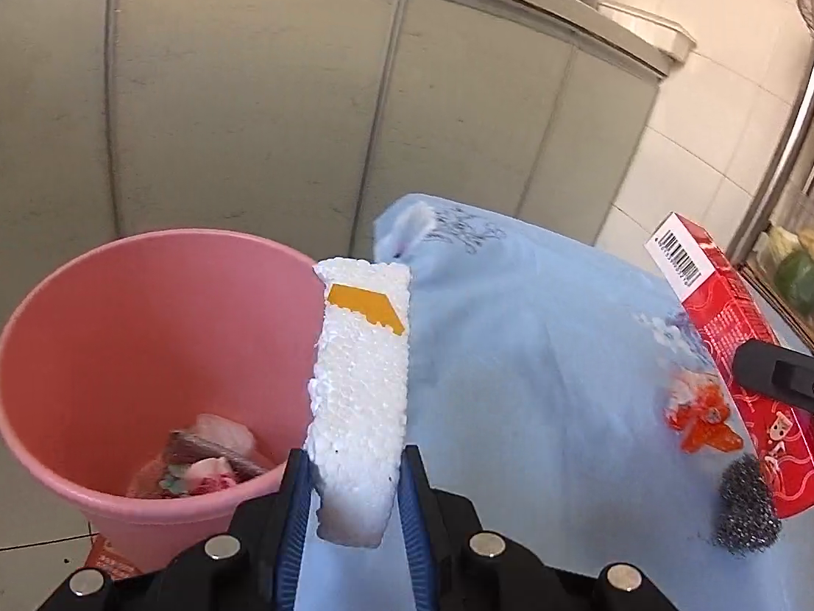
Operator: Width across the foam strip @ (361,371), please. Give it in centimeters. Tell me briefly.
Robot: For the foam strip @ (361,371), the width is 2.7 cm.
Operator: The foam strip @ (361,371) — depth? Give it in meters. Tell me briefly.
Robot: Measured from the camera, the foam strip @ (361,371) is 0.133 m away.
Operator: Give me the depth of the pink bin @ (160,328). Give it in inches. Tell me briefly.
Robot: Seen from the camera, the pink bin @ (160,328) lies at a depth of 13.4 in.
